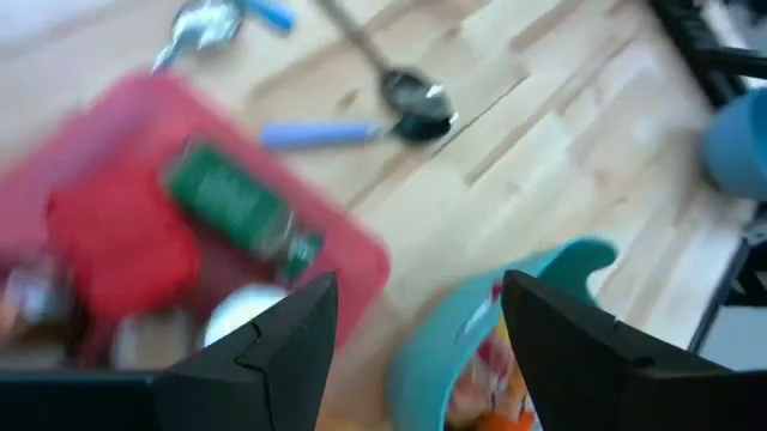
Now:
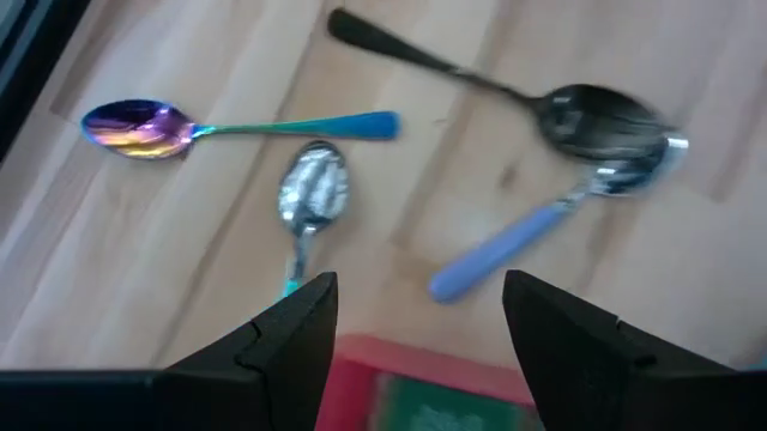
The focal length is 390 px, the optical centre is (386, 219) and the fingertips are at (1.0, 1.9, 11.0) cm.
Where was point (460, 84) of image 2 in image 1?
[343, 33]
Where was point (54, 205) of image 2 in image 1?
out of view
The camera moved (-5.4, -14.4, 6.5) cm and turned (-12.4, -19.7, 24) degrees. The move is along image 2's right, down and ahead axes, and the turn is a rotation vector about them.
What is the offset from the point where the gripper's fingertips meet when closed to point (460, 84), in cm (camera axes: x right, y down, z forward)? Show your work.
Same point in image 1: (343, 33)
Lens distortion: small
Corrected for the turn = (343, 33) rotated by (12.4, 19.7, -24) degrees = (377, -68)
Parallax in y = -68 - 84 = -152 px
Pixels from centre = -68 - 219 = -287 px
Depth = (focal length * move down - pixels from centre * move ahead) / parallax = (390 * (-14.4) - (-287) * 6.5) / (-152) = (-5616 - (-1865.5)) / (-152) = -3750.5 / (-152) = 24.7 cm
Right of the camera = (x - centre x) * depth / focal length = (460 - 386) * 24.7 / 390 = 4.7 cm
Down from the camera = (y - centre y) * depth / focal length = (84 - 219) * 24.7 / 390 = -8.6 cm
From the fingertips = (right, down, depth) - fingertips = (4.7, -8.6, 24.7) - (1.0, 1.9, 11.0) = (3.7, -10.5, 13.7) cm
If I closed now, would that point be between the fingertips? no
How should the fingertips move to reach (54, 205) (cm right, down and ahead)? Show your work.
Same point in image 1: out of view, so can't triangulate
Depth by eye: about 23.3 cm
Right of the camera: about -20.2 cm
Down from the camera: about -0.9 cm
From the fingertips = (right, down, depth) - fingertips = (-20.2, -0.9, 23.3) - (1.0, 1.9, 11.0) = (-21.2, -2.8, 12.3) cm
If I closed now, would that point be between the fingertips? no
